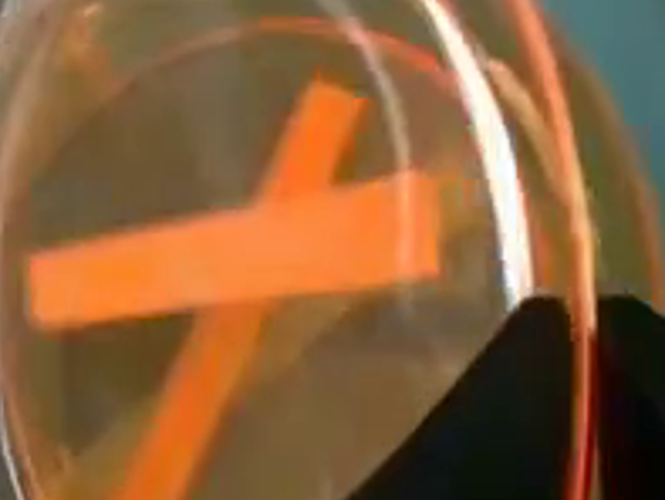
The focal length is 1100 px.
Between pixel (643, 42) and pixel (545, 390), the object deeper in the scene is pixel (643, 42).
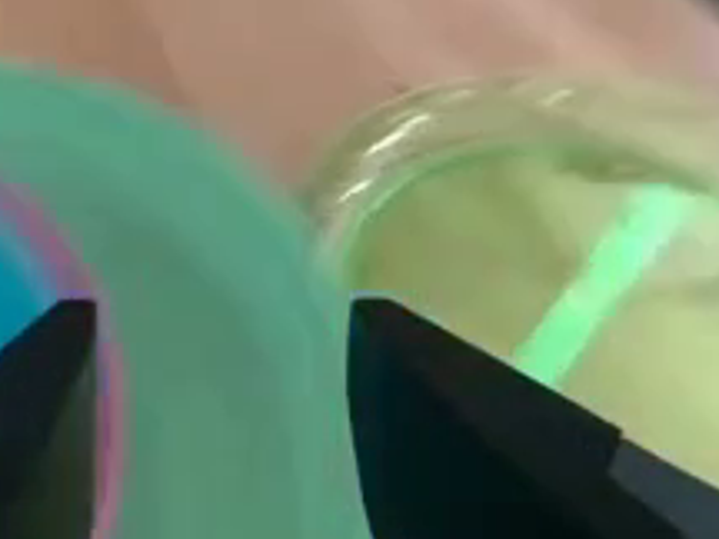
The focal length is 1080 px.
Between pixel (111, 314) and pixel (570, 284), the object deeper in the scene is pixel (570, 284).
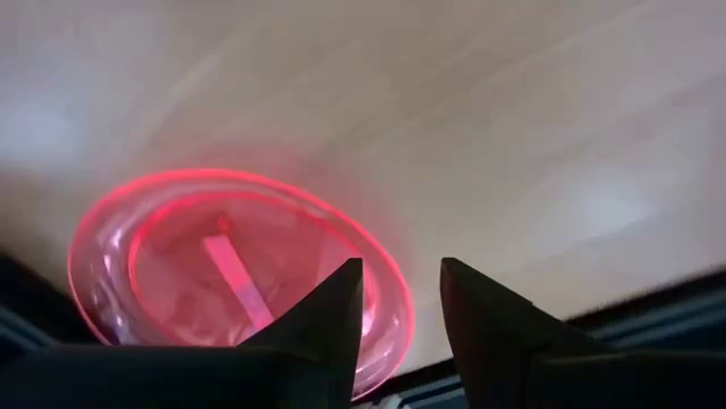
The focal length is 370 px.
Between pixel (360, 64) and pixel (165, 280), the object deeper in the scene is pixel (165, 280).
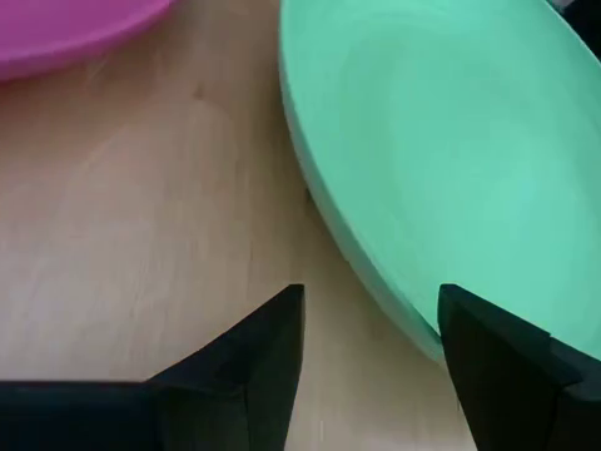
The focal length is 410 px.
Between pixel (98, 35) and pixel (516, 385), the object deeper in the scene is pixel (98, 35).
